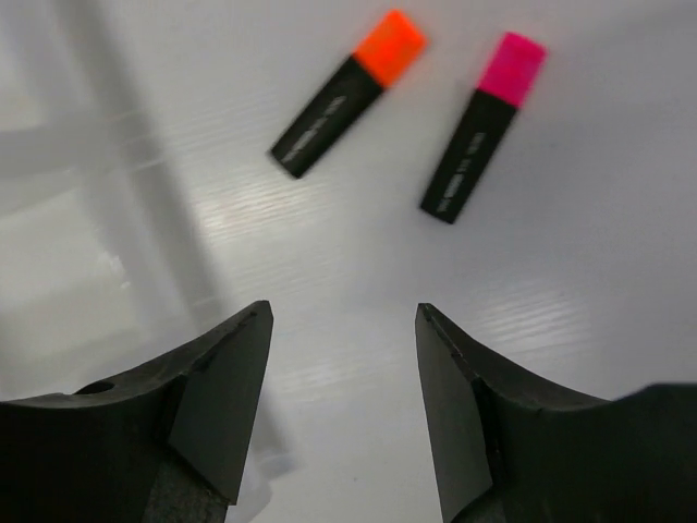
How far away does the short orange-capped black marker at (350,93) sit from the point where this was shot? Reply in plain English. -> Depth: 23.3 centimetres.
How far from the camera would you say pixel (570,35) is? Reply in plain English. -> I'd say 23.3 centimetres.
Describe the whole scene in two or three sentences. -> Two short black markers, one with an orange end and one with a bright pink end, lie on a pale, slightly shiny surface. Part of a clear or whitish plastic container shows along the left side. Two dark gripper fingers reach in from the bottom corners.
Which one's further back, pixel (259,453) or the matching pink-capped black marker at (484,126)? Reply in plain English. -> Pixel (259,453), it's more distant.
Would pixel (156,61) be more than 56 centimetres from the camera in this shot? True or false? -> false
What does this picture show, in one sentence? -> It shows a gripper's two dark fingers open in front of a pair of black highlighter-like markers on a light tabletop, with a see-through container at the left.
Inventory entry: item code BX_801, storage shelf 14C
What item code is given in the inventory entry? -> BX_801
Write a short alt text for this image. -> Two black markers with bright ends near an open gripper
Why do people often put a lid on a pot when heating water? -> A lid keeps the heat in, so the water boils sooner.
